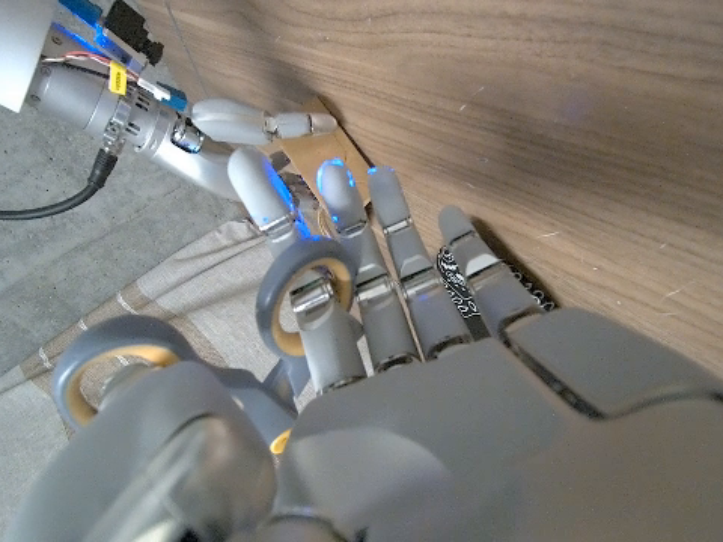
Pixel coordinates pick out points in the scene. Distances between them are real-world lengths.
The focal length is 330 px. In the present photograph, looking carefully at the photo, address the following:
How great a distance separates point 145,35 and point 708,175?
1.200 ft

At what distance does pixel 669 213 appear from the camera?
16.9cm

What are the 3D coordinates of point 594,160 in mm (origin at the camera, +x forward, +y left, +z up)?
(182, -122, 53)

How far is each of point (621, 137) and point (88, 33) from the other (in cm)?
90.0

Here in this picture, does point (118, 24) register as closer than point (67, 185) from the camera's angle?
Yes

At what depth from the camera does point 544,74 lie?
0.584ft

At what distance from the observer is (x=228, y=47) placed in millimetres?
454

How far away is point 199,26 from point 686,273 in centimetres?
60.4

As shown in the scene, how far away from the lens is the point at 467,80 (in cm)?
21.3

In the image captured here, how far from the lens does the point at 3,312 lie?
766 millimetres

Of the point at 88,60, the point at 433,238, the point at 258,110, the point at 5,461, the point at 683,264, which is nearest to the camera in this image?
the point at 683,264

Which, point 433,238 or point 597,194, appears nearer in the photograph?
point 597,194

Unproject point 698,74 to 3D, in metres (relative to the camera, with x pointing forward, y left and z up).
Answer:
(0.137, -0.131, 0.070)

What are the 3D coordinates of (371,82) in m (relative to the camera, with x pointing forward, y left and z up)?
(0.278, -0.008, 0.142)

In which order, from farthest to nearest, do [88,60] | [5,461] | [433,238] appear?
[5,461], [433,238], [88,60]

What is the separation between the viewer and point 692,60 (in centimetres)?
13.6

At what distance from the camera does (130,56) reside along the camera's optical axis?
254 mm

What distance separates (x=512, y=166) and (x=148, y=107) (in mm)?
275

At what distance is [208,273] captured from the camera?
3.025 feet

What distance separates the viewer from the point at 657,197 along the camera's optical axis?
170 millimetres

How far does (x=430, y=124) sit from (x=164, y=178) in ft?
2.773

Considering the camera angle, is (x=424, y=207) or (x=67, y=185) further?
(x=67, y=185)

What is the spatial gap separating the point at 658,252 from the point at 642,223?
17 mm
